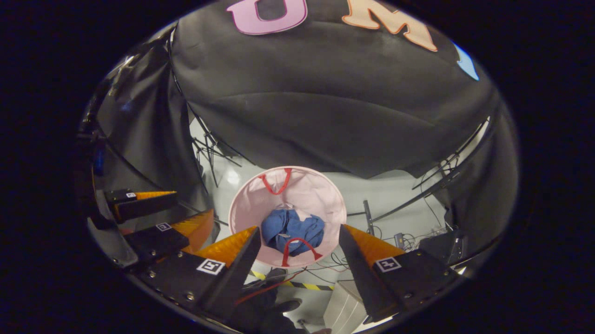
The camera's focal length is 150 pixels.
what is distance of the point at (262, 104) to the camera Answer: Approx. 50.9 centimetres.
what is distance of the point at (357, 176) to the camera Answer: Approx. 100.7 centimetres.
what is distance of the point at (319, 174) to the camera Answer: Approx. 48.5 centimetres.
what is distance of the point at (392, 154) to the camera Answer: Approx. 66.5 centimetres.
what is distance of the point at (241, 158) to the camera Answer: Approx. 109.5 centimetres.
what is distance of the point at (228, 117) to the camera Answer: Approx. 58.8 centimetres.
